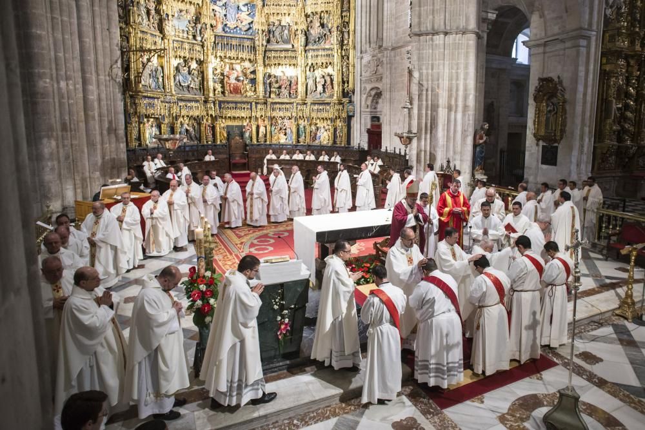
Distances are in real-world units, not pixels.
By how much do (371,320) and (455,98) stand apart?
11.4 metres

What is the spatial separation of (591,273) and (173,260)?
9.14 meters

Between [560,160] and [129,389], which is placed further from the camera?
[560,160]

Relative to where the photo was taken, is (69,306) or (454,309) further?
(454,309)

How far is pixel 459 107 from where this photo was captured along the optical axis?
14961 millimetres

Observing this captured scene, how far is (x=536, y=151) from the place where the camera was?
642 inches

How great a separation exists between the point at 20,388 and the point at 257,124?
2404 cm

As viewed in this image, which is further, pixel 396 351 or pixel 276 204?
pixel 276 204

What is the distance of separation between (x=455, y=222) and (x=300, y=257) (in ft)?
10.6

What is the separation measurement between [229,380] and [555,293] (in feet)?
15.1

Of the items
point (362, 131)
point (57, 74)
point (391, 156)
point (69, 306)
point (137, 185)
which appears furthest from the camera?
point (362, 131)

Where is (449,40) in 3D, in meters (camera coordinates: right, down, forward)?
(3.91, -5.37, 14.79)

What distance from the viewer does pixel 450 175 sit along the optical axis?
14625 millimetres

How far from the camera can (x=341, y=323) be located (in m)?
5.88

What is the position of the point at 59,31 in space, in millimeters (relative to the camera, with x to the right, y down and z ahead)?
(-6126, -4259, 11156)

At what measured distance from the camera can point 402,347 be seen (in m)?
6.79

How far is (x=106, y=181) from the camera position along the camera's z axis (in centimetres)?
1395

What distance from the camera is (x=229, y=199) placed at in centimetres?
1377

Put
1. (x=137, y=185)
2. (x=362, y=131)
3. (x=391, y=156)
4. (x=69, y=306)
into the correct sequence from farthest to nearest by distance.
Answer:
1. (x=362, y=131)
2. (x=391, y=156)
3. (x=137, y=185)
4. (x=69, y=306)

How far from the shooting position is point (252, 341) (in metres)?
5.10

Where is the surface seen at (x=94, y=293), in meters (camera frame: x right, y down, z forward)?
(-2.36, 0.81, 4.97)

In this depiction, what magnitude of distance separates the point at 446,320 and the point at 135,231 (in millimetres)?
6977

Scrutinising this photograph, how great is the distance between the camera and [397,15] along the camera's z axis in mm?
19844
